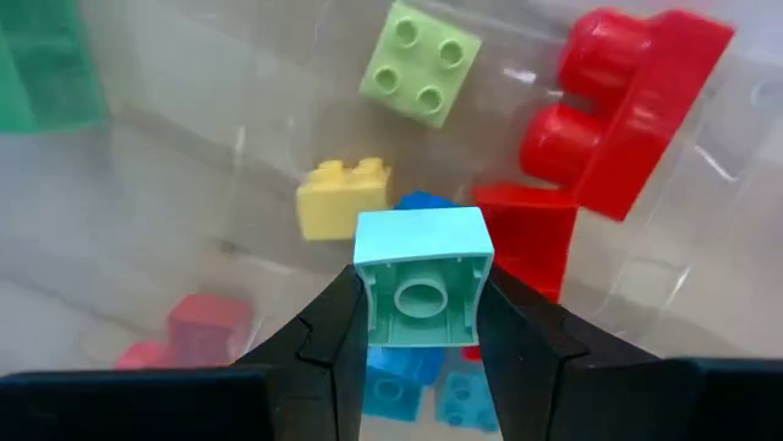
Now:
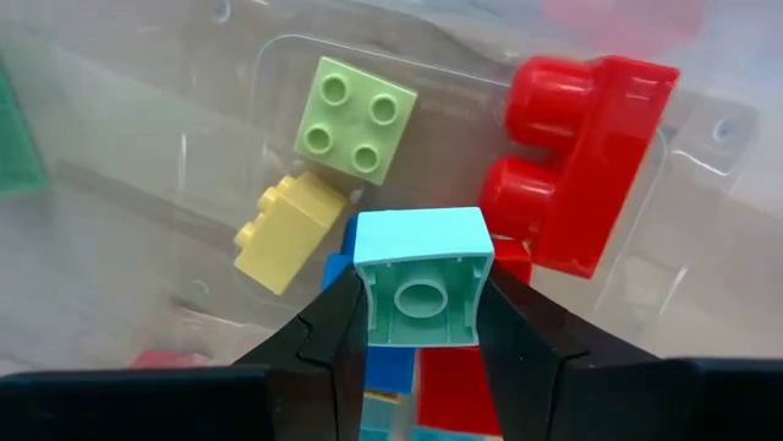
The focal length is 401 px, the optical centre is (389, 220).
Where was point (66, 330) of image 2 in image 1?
[114, 271]
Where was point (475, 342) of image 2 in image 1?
on the gripper
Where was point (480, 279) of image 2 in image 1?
on the gripper
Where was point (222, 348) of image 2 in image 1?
[266, 294]
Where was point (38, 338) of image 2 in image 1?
[87, 279]
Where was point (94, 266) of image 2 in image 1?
[147, 208]
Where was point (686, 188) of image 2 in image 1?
[720, 148]
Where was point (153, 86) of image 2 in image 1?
[220, 31]
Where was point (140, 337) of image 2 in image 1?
[185, 280]
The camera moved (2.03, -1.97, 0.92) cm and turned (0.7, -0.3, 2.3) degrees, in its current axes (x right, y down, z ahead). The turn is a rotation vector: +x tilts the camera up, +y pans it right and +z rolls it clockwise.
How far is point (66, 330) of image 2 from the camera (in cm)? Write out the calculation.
Same point in image 1: (114, 271)
Lens distortion: small
With the camera's turn undone = (114, 271) rotated by (-0.7, 0.3, -2.3) degrees = (119, 287)
Shift in x = 119 − 66 = 53 px
Pixels from centre = 119 − 389 = -270 px
Depth = (focal length × move right − pixels from centre × move ahead) / shift = (401 × 2.03 − (-270) × 0.92) / 53 = (814.03 − (-248.4)) / 53 = 1062.43 / 53 = 20.0 cm
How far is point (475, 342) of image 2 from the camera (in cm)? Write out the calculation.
Same point in image 1: it moves with the camera, so can't triangulate
Depth by eye ≈ 10.0 cm
